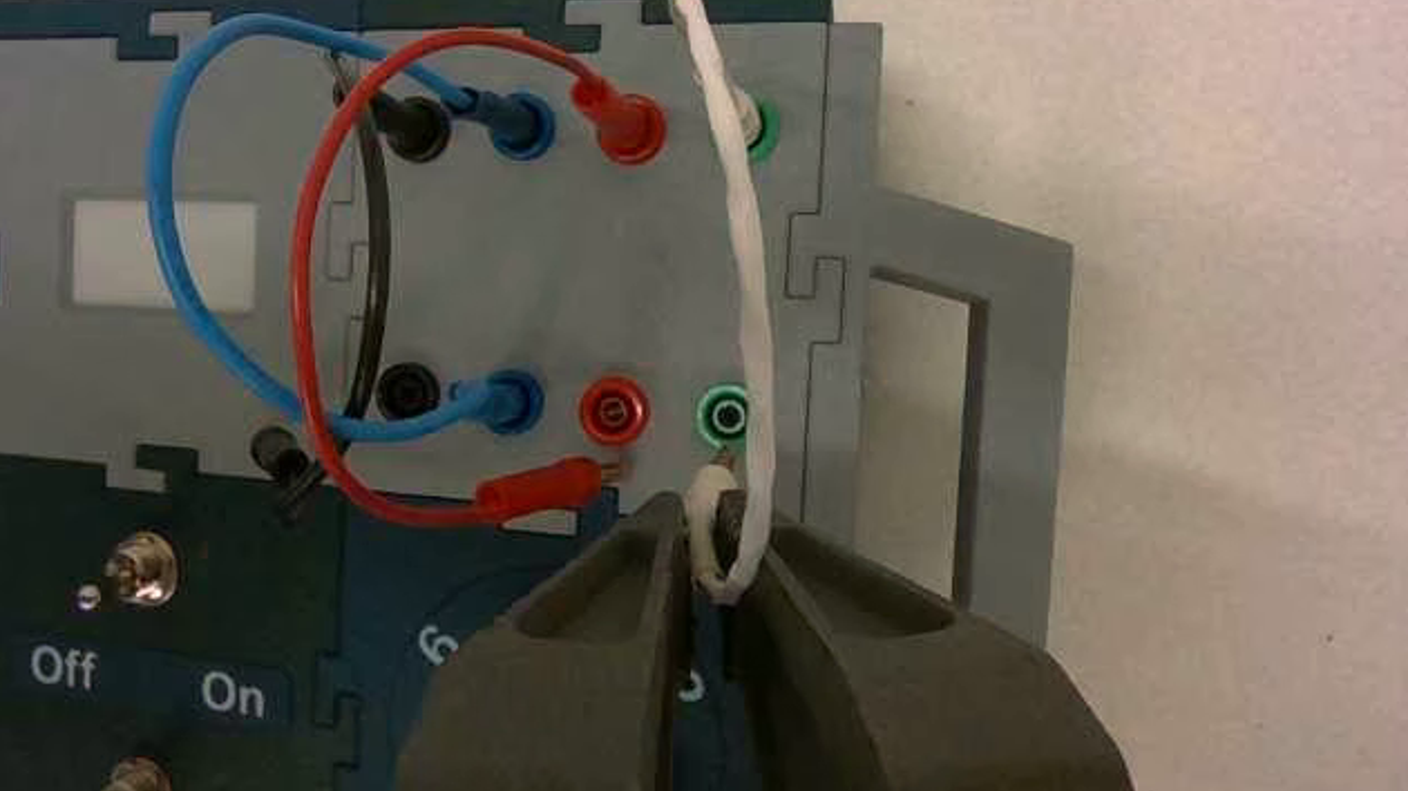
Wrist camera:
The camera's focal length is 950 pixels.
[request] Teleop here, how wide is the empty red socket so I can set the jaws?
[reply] 15 millimeters
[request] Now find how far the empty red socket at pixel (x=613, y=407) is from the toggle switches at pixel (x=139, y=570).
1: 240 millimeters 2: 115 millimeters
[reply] 2
